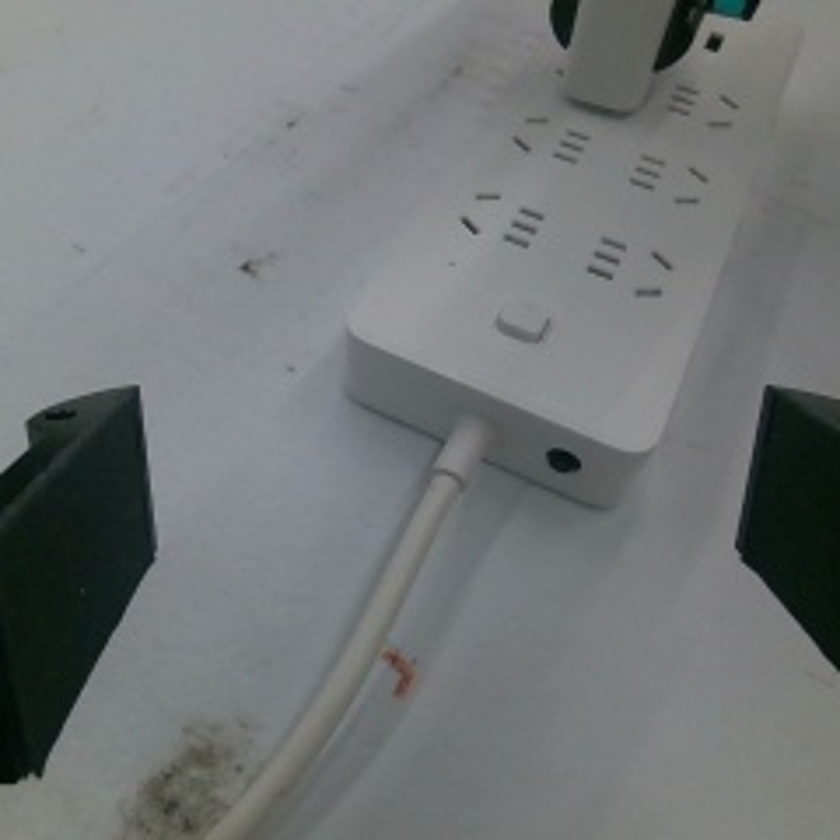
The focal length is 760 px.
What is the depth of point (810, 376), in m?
0.233
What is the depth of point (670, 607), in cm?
19.2
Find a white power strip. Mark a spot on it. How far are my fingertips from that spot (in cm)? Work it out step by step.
Where the fingertips would meet: pixel (443, 470), depth ≈ 11.4 cm
White power strip: pixel (523, 323), depth ≈ 19.9 cm
Ahead = object depth - fingertip depth = 19.9 - 11.4 = 8.5 cm
Right of the fingertips ≈ 2.8 cm
Down from the fingertips ≈ -3.3 cm
Total distance = √(ahead² + right² + down²) = √(8.5² + 2.8² + (-3.3)²) = 9.5 cm
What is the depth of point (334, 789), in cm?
16.8
